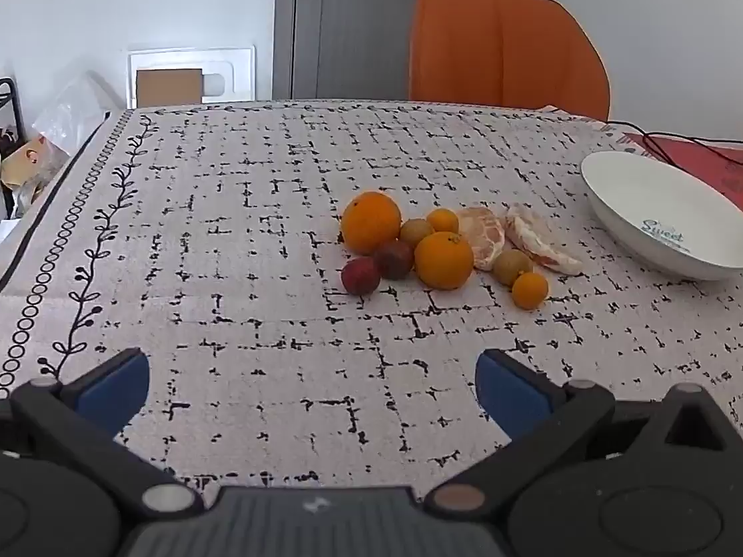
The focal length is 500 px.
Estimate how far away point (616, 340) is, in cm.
27.4
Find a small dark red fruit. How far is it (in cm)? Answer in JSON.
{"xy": [358, 273], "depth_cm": 29.8}
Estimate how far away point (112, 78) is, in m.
1.656
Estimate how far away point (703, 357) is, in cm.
25.8
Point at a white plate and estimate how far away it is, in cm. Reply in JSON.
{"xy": [662, 213], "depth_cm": 41.0}
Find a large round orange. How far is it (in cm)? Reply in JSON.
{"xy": [370, 219], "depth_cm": 32.5}
